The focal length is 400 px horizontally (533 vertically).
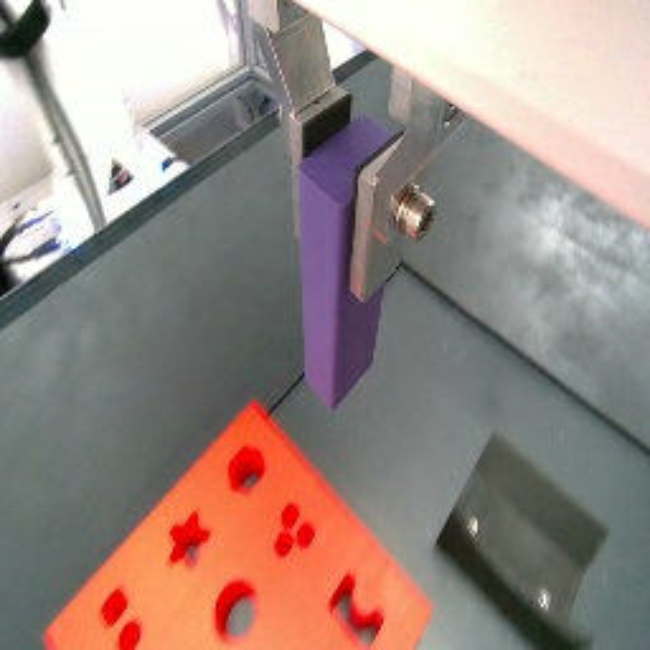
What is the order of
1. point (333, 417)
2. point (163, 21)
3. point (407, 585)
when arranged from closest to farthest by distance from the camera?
1. point (407, 585)
2. point (333, 417)
3. point (163, 21)

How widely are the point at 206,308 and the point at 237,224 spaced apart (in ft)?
0.27

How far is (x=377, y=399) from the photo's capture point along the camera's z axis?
488 millimetres

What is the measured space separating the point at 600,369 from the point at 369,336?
16.13 inches

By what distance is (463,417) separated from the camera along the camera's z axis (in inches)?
18.68

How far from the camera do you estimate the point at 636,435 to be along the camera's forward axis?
1.462ft

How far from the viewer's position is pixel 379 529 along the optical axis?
41.4 centimetres

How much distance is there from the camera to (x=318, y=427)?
0.47m

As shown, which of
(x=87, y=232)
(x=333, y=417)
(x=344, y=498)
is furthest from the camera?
(x=87, y=232)

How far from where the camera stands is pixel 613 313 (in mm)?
460

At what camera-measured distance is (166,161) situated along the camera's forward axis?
645 millimetres

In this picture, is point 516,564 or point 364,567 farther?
point 516,564

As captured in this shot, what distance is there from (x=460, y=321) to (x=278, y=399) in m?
0.26

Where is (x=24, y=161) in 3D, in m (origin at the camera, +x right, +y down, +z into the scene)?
(-0.525, -0.224, 0.704)

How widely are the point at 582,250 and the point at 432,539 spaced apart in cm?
31.8

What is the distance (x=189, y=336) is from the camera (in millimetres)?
425

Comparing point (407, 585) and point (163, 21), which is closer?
point (407, 585)

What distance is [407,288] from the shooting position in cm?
57.6

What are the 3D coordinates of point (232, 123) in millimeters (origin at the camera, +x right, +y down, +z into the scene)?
(-217, -393, 1013)

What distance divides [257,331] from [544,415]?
35.1 cm

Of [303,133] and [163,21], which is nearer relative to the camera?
[303,133]

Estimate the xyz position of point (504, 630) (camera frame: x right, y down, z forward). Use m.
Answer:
(0.174, 0.212, 0.367)

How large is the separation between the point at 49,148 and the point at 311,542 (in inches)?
18.62
